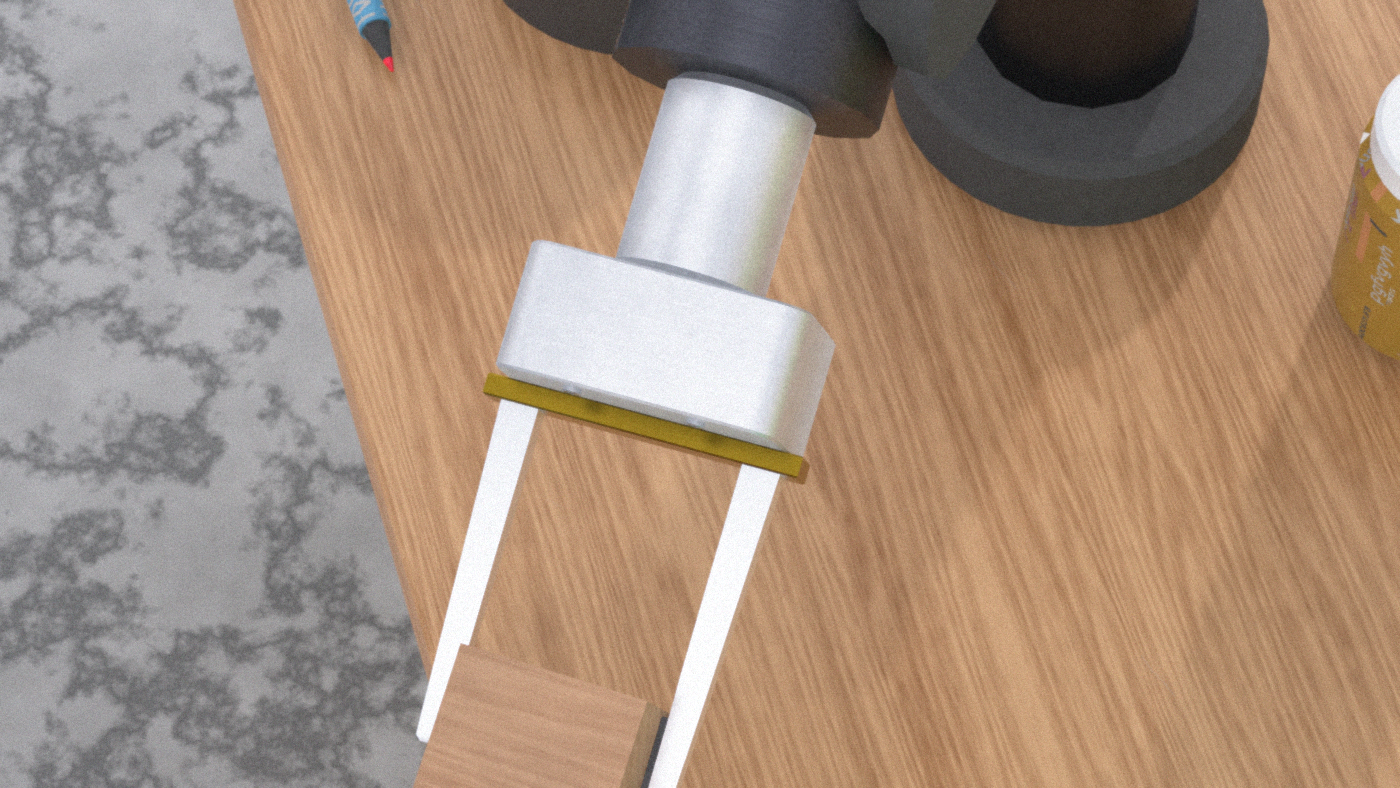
- Point column 839, row 331 — depth, in m?
- 1.49 meters
- Depth of point column 464, row 673 from the viewer, in m?
- 1.15 meters
- I want to know how far point column 839, row 331 is from point column 1197, row 146. Answer in m.
- 0.13 meters
